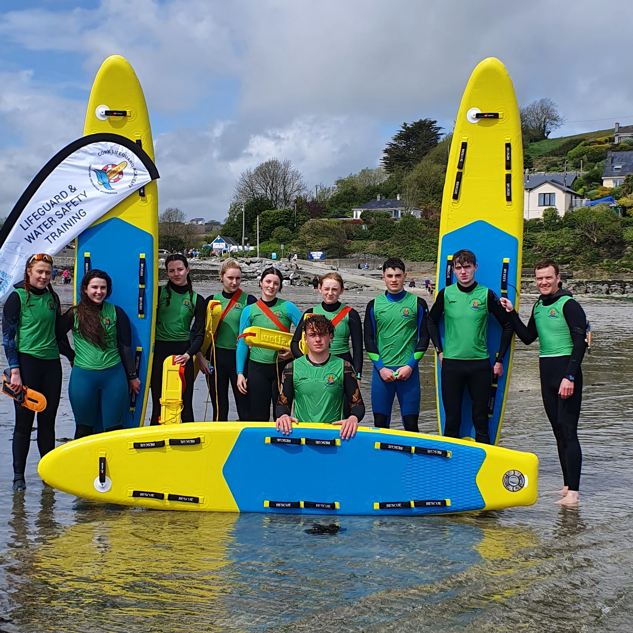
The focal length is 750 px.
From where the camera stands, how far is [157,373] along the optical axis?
17.5 feet

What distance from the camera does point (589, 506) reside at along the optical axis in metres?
4.48

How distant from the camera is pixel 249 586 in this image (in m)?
3.30

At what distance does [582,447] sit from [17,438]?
4.29 meters

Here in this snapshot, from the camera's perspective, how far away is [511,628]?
284 cm

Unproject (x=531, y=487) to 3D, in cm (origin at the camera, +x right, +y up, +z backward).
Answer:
(123, -98, -426)

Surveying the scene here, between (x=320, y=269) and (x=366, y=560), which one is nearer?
(x=366, y=560)

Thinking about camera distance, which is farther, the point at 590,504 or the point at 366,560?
the point at 590,504

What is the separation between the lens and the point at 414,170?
2328 inches

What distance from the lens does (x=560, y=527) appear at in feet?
13.5

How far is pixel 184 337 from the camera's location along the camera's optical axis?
17.5 ft

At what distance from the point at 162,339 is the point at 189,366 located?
0.30 metres

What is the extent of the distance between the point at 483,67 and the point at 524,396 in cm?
404

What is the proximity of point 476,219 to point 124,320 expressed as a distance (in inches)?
107

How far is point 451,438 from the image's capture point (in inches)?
180

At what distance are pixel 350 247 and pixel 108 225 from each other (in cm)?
4178

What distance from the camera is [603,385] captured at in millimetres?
8940

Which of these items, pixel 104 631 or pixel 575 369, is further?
pixel 575 369

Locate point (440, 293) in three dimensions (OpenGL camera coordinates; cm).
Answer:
(82, 15, -495)

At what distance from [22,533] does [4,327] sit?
1.29 m

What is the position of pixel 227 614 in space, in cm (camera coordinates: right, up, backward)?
(-36, -121, -301)

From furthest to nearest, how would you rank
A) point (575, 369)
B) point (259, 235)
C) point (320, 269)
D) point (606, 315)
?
point (259, 235) → point (320, 269) → point (606, 315) → point (575, 369)

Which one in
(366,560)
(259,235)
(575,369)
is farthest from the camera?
(259,235)
